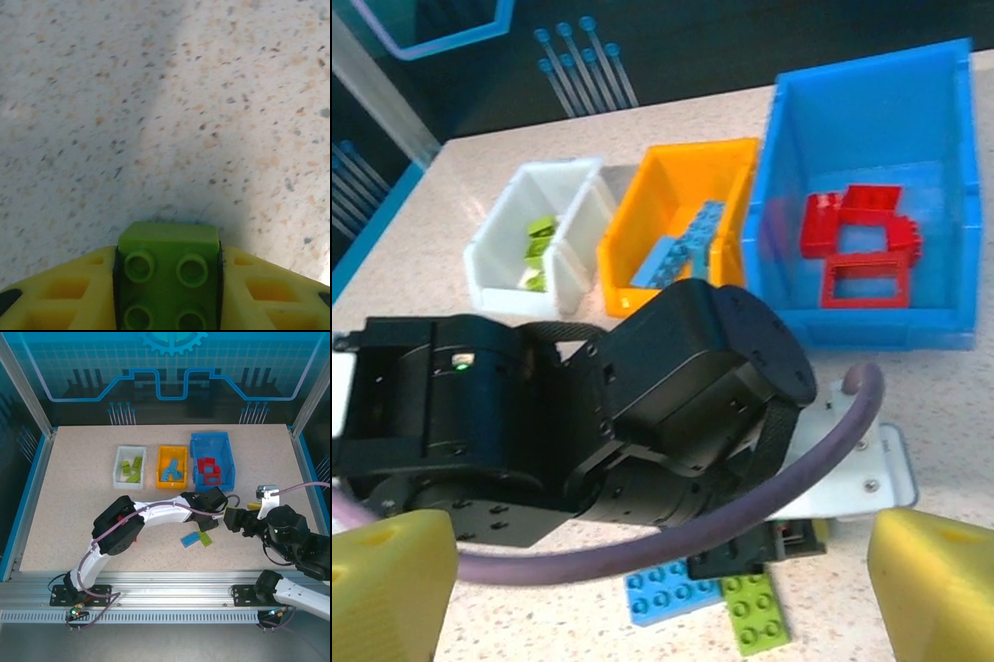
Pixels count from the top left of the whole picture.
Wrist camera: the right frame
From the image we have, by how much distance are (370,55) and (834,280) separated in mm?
812

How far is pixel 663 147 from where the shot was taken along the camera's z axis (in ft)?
1.797

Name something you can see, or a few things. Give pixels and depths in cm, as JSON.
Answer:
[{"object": "blue brick", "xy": [671, 596], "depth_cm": 35.7}]

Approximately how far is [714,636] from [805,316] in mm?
229

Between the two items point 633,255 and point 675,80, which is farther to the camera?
point 675,80

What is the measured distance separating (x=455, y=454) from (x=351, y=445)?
32 millimetres

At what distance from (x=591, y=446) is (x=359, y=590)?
0.128 metres

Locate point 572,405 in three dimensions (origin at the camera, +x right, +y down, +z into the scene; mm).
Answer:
(-35, 29, 208)

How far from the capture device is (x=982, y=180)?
1.591ft

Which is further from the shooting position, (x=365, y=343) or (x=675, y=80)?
(x=675, y=80)

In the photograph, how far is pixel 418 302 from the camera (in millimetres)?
687

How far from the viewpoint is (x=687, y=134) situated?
26.96 inches

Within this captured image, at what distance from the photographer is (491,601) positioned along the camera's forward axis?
1.377 ft

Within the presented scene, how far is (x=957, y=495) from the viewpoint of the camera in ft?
1.147

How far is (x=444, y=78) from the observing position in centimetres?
82.8

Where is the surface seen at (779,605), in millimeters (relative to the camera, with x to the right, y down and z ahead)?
(75, 177, 347)

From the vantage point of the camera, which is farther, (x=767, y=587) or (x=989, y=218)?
(x=989, y=218)

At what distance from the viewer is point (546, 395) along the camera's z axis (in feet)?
0.716
